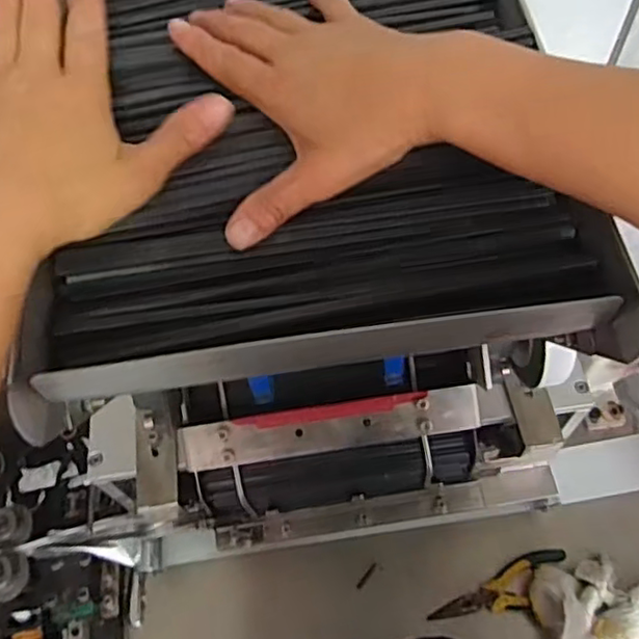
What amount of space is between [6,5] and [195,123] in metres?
0.113

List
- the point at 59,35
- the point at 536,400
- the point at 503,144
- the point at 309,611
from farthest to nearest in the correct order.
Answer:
the point at 309,611
the point at 536,400
the point at 59,35
the point at 503,144

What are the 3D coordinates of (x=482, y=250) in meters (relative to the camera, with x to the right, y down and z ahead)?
(0.082, -0.035, 0.328)

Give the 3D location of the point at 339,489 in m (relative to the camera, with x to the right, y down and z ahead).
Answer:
(0.019, 0.164, 0.637)

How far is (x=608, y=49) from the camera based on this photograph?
675 mm

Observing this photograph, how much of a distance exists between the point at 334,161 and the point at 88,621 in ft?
1.994

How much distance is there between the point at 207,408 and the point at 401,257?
1.056 feet

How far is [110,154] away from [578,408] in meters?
0.541

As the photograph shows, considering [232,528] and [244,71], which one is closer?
[244,71]

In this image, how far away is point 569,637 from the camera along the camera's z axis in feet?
2.092

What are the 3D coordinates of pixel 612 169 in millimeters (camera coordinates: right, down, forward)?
(115, -59, 253)

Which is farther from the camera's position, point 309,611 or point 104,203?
point 309,611

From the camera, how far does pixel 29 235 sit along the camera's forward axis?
27.1cm

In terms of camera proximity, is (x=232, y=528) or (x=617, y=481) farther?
(x=617, y=481)

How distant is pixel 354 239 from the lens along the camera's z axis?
34.4 cm

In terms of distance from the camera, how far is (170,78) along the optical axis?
364mm

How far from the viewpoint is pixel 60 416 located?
0.304 meters

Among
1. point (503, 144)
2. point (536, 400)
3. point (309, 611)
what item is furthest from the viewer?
point (309, 611)

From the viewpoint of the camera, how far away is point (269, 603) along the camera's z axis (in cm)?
74.0

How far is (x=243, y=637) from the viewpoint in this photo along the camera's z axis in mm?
733

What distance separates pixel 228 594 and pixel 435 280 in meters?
0.543

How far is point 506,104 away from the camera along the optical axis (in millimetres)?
263

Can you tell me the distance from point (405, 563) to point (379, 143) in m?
0.560
